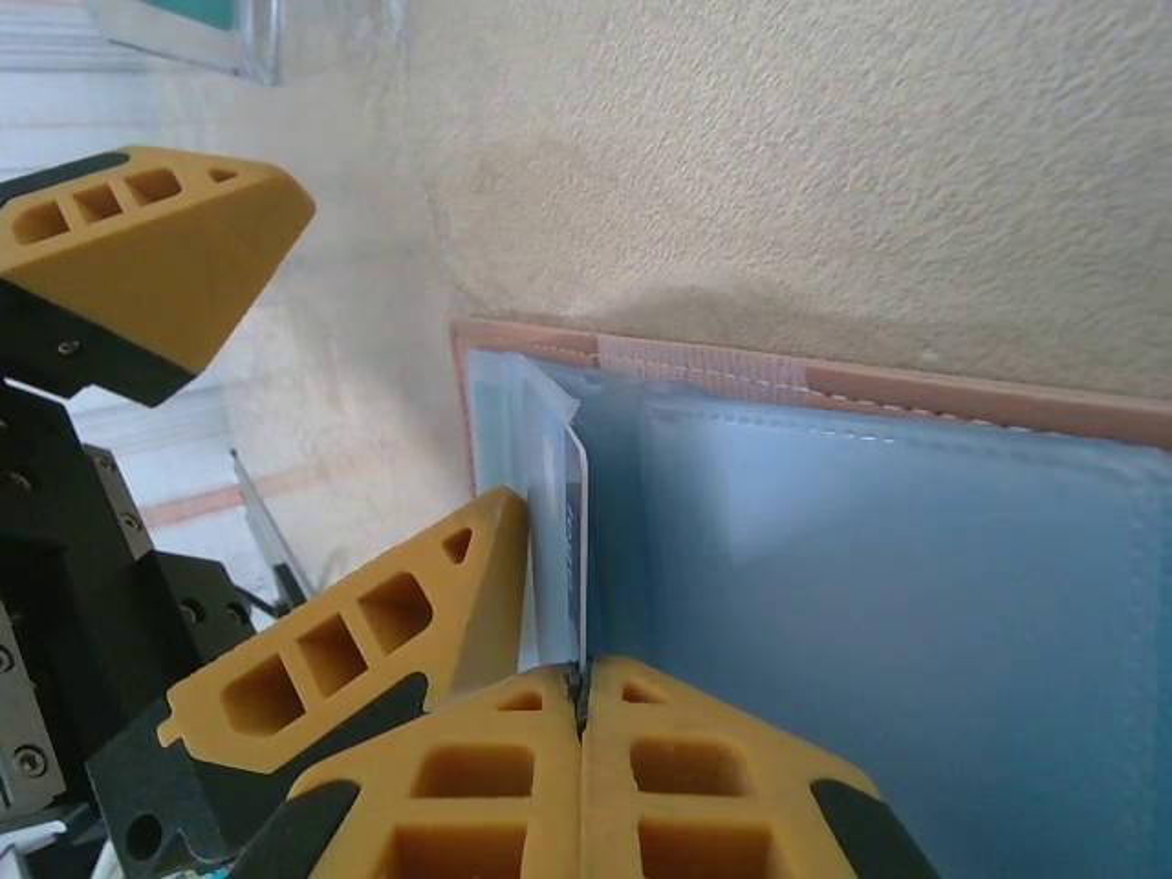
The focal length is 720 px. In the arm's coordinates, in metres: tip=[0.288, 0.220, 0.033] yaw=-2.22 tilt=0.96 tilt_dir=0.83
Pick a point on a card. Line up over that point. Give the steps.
Card: at (574, 550)
Going straight down, the gripper lands at: (718, 630)
Error right in the image ≈ -0.020 m
Error up in the image ≈ 0.007 m
Image right, in the arm's axes = (cos(yaw), sin(yaw)) = (cos(-2.22), sin(-2.22)) = (-0.605, -0.797)
Image up, in the arm's axes = (-sin(yaw), cos(yaw)) = (0.797, -0.605)
Move = error right × image right + error up × image up = -0.020 × (-0.605, -0.797) + 0.007 × (0.797, -0.605) = (0.018, 0.012) m
New position = tip + move = (0.288, 0.220) + (0.018, 0.012) = (0.306, 0.232) m
Distance to move = √(0.018² + 0.012²) = 0.022 m
Lined up before the move (within 0.02 m)? 0.022 ≥ 0.02, so no
